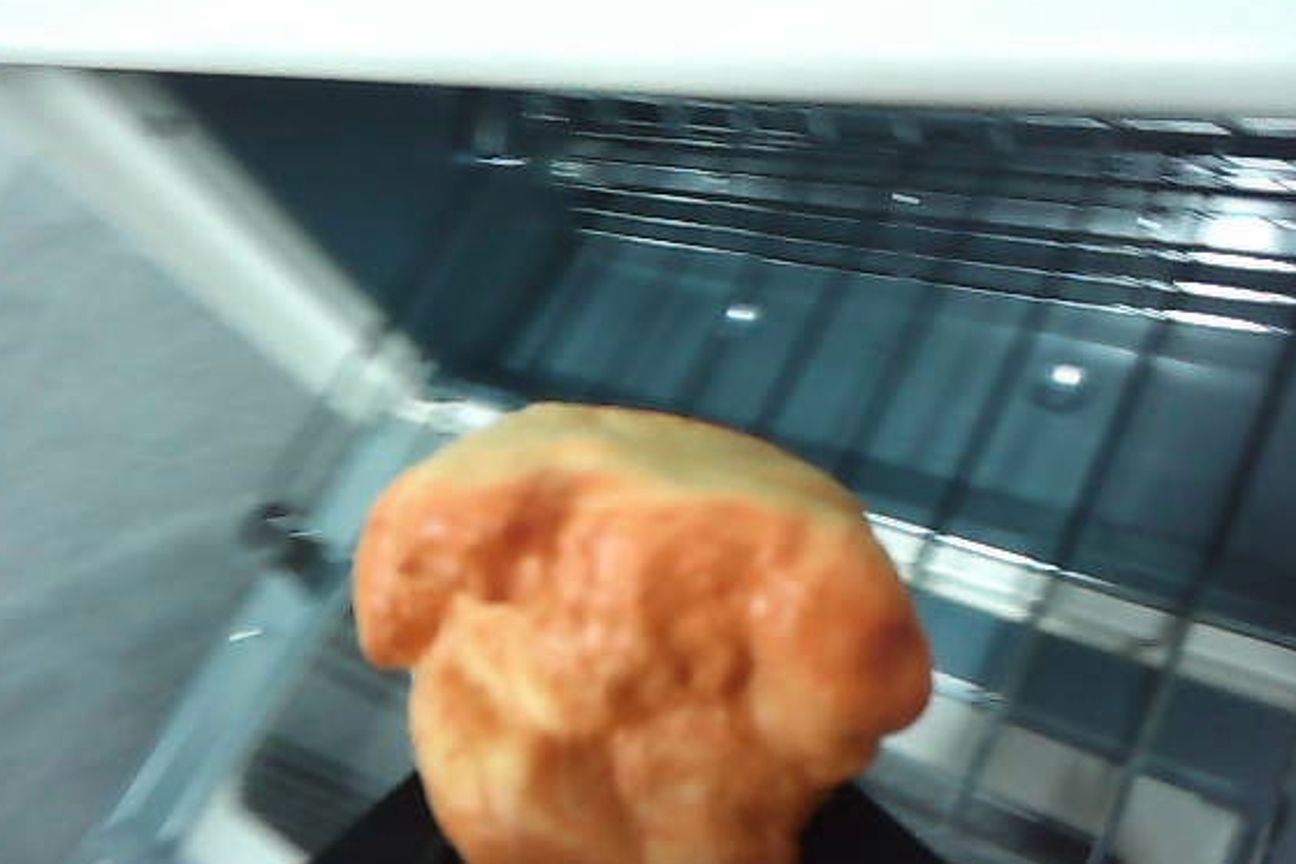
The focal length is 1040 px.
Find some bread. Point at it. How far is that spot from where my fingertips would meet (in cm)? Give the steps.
Where the fingertips would meet: pixel (627, 736), depth ≈ 12.3 cm
Bread: pixel (650, 617), depth ≈ 8.0 cm
Ahead = object depth − fingertip depth = 8.0 − 12.3 = -4.3 cm
Right of the fingertips ≈ 0.1 cm
Down from the fingertips ≈ -2.0 cm
Distance = √(ahead² + right² + down²) = √((-4.3)² + 0.1² + (-2.0)²) = 4.7 cm
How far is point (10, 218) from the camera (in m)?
0.668
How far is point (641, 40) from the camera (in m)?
0.116
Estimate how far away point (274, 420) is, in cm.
44.8
